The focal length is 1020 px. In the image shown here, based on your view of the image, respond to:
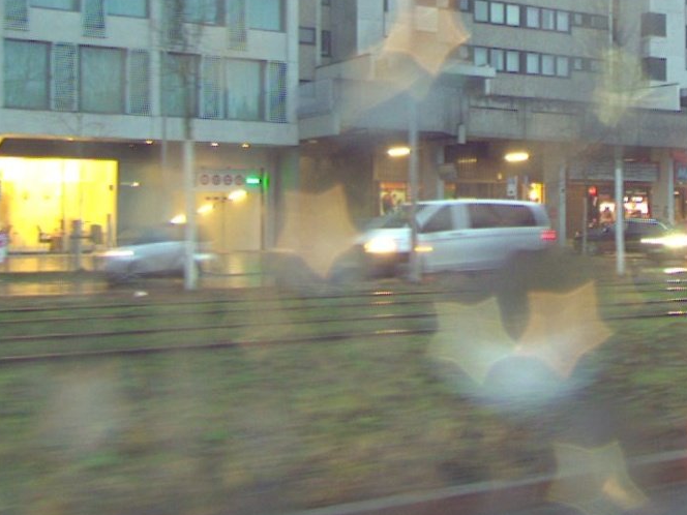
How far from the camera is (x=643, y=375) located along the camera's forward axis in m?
7.71

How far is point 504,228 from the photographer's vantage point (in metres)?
23.5

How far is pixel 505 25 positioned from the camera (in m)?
61.7

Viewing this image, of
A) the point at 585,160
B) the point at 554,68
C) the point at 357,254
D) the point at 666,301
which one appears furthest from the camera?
the point at 554,68

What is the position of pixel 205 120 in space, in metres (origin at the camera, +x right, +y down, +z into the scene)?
(-5.36, -5.15, 39.52)

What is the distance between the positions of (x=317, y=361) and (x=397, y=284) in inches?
343

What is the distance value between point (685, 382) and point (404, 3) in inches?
1958

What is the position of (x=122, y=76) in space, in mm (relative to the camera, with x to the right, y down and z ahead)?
(-8278, -6547, 37978)

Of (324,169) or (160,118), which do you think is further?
(324,169)

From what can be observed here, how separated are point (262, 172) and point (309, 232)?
4.91 metres

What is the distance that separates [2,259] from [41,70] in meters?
9.17

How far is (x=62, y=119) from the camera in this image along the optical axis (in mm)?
36697

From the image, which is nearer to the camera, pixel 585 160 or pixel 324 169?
pixel 585 160

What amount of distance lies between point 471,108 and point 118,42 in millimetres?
15745

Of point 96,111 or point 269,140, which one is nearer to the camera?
point 96,111

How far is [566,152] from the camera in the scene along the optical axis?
137 feet

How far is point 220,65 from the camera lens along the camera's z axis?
42.1 meters

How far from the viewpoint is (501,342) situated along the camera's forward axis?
951 cm

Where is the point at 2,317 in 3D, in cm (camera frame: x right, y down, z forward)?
(-382, 64, 1150)

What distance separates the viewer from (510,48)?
6245 centimetres

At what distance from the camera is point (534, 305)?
513 inches

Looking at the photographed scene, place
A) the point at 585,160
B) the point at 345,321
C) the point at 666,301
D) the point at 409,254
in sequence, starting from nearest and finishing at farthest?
1. the point at 345,321
2. the point at 666,301
3. the point at 409,254
4. the point at 585,160

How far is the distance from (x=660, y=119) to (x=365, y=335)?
4394 centimetres
